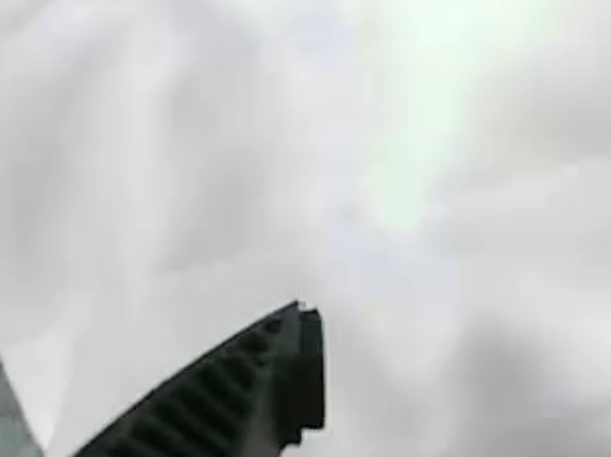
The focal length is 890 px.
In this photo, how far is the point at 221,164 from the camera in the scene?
184 mm

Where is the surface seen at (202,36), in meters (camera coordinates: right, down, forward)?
(-0.020, -0.038, 0.179)

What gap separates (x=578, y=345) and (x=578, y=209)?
2.5cm

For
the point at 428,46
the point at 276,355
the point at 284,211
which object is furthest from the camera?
the point at 284,211

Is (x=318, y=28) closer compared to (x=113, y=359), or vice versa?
(x=318, y=28)

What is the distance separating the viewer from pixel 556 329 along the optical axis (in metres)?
0.16

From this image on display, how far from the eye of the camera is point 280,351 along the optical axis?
122mm

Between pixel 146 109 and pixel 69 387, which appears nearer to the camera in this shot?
pixel 146 109

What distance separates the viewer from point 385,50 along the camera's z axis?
6.30 inches

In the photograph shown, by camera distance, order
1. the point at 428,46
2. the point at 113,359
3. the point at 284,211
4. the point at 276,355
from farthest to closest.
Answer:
the point at 113,359
the point at 284,211
the point at 428,46
the point at 276,355

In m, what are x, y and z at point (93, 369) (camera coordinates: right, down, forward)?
(-0.050, 0.033, 0.217)

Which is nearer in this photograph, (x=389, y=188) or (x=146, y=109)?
(x=389, y=188)

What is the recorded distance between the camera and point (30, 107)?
0.677 ft

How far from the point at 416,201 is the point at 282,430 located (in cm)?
5.8

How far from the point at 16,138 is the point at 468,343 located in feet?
0.38

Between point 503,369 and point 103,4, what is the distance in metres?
0.11

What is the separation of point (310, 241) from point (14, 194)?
0.08 m

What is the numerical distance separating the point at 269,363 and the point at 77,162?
0.336ft

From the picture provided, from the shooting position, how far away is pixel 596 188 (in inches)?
5.78

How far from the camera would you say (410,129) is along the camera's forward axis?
160mm

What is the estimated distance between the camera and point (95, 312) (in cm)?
21.3

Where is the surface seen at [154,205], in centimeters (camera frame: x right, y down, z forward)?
(-3.2, -0.5, 19.5)

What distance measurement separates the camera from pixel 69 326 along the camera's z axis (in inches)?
8.61
